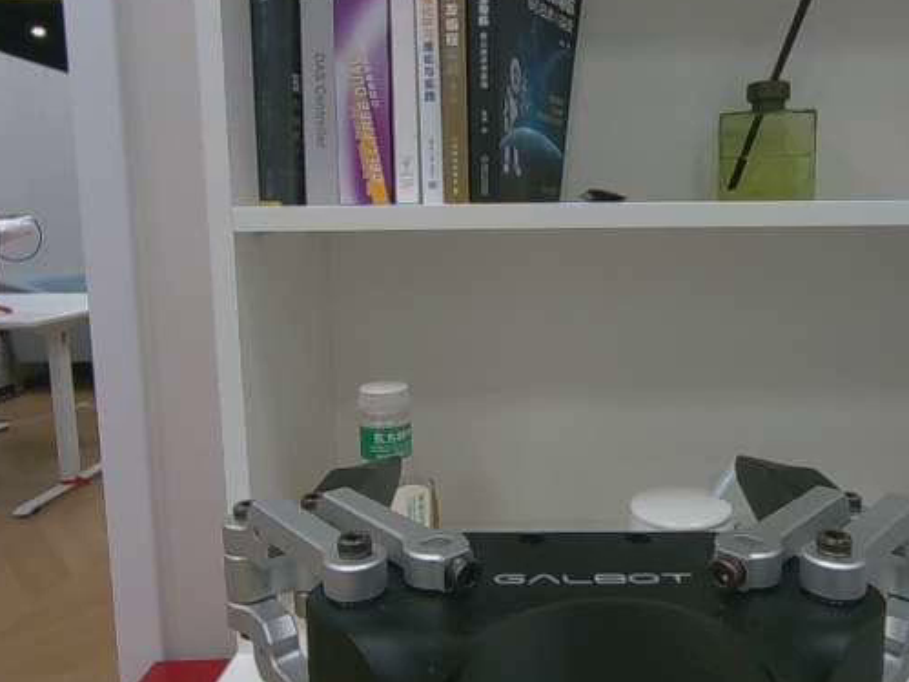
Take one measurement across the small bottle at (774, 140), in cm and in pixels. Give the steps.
Physical size ≈ 8.6 cm
Edge pixels: (720, 140), (815, 140)
Size in pixels = 815 − 720 = 95 px
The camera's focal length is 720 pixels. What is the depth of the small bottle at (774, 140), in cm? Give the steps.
Depth = focal length × physical size ÷ size in pixels = 720 × 8.6 ÷ 95 = 65.2 cm
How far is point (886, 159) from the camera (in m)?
0.75
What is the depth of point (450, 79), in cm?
55.3
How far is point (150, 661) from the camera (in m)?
0.82
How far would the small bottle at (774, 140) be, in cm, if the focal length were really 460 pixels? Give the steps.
Depth = focal length × physical size ÷ size in pixels = 460 × 8.6 ÷ 95 = 41.6 cm
